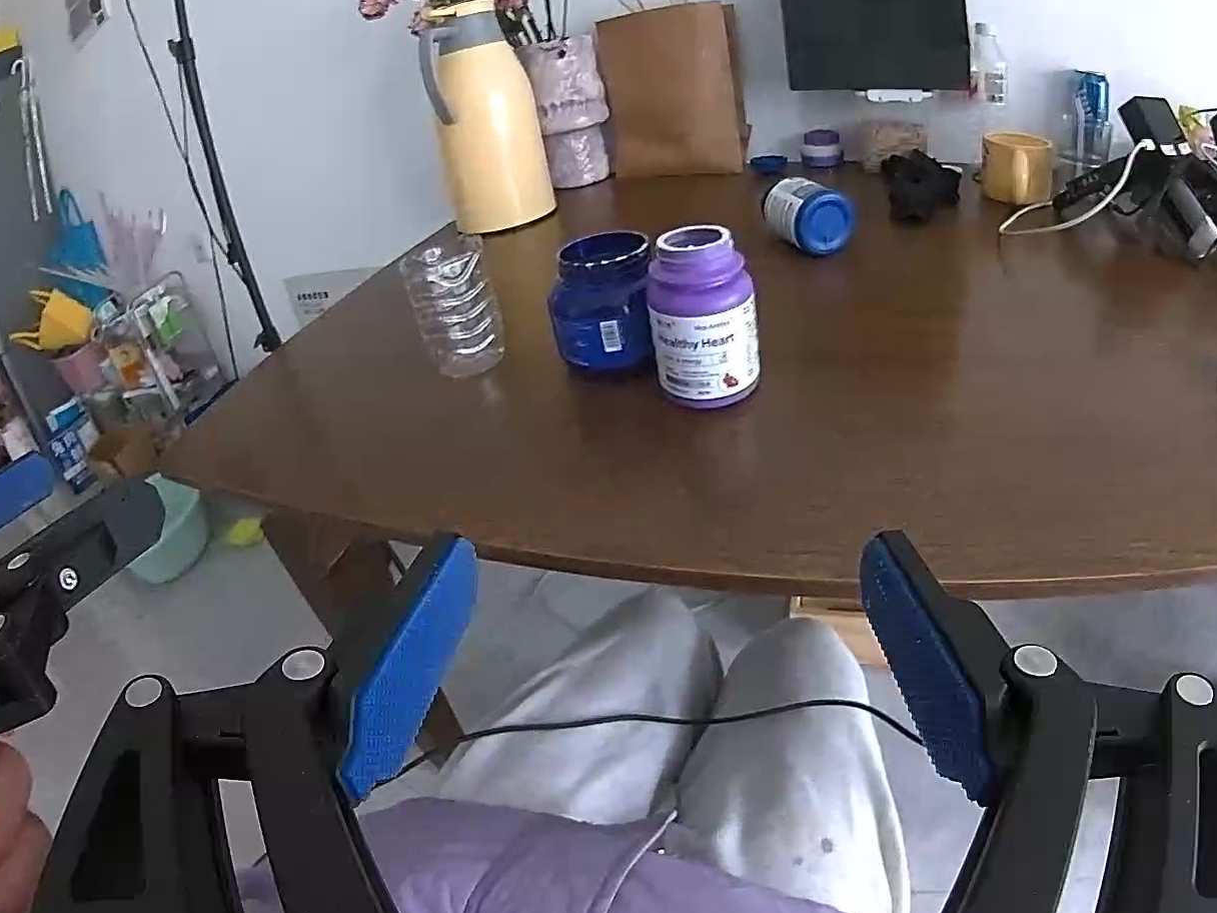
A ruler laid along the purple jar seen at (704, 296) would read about 109 mm.
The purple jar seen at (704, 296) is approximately 59 mm in width.
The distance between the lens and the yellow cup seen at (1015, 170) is 605 mm.
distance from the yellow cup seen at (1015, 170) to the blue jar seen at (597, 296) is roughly 531 mm
